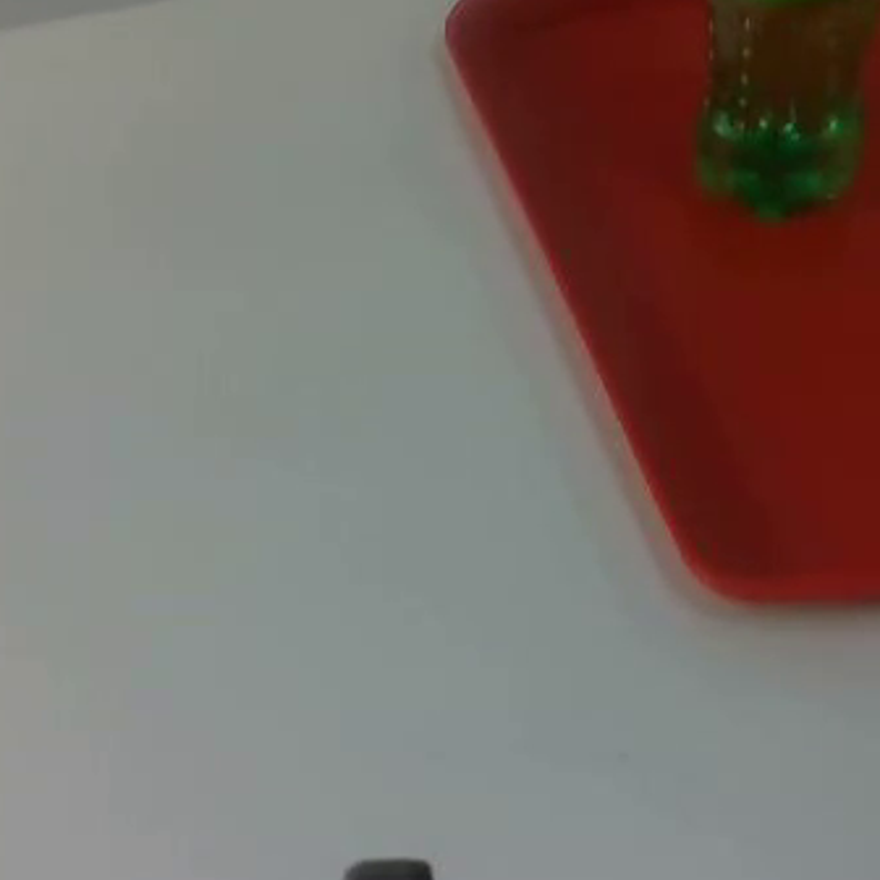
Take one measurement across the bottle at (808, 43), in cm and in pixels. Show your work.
Real size ≈ 5.4 cm
Endpoints: (710, 38), (866, 46)
Size in the image = √((866 - 710)² + (46 - 38)²) = 156 px
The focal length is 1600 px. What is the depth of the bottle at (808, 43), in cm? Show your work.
Depth = focal length × real size / size in the image = 1600 × 5.4 / 156 = 55.4 cm
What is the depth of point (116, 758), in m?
0.47
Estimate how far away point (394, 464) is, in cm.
54.2
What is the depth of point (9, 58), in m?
0.71
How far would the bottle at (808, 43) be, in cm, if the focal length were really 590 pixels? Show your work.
Depth = focal length × real size / size in the image = 590 × 5.4 / 156 = 20.4 cm
